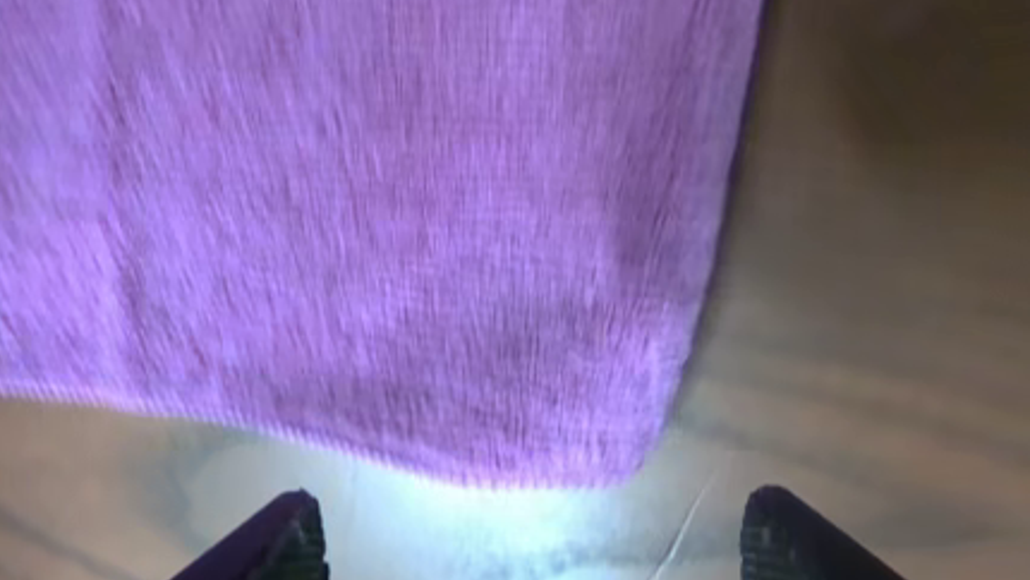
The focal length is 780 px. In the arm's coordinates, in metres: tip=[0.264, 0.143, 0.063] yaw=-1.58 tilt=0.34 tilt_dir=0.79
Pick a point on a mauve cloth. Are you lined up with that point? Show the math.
Mauve cloth: at (255, 111)
Spot straight below the gripper: (607, 367)
Offset right in the image ≈ -0.080 m
Offset up in the image ≈ 0.052 m
Image right, in the arm's axes = (cos(yaw), sin(yaw)) = (cos(-1.58), sin(-1.58)) = (-0.009, -1.000)
Image up, in the arm's axes = (-sin(yaw), cos(yaw)) = (1.000, -0.009)
Move = offset right × image right + offset up × image up = -0.080 × (-0.009, -1.000) + 0.052 × (1.000, -0.009) = (0.053, 0.080) m
Goal = tip + move = (0.264, 0.143) + (0.053, 0.080) = (0.317, 0.223) m
Length of the move = √(0.053² + 0.080²) = 0.096 m
Lined up (within 0.02 m)? 0.096 ≥ 0.02, so no
